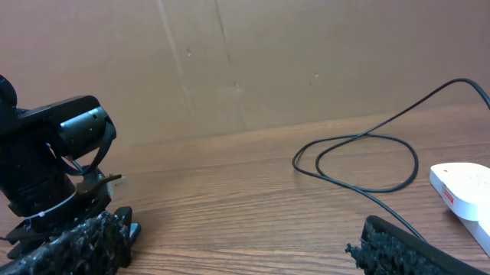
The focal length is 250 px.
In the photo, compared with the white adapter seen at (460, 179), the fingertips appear lower.
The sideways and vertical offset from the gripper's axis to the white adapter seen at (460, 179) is 0.25 m to the right and 0.09 m down.
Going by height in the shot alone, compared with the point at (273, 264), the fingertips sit higher.
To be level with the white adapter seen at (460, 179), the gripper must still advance 0.17 m.
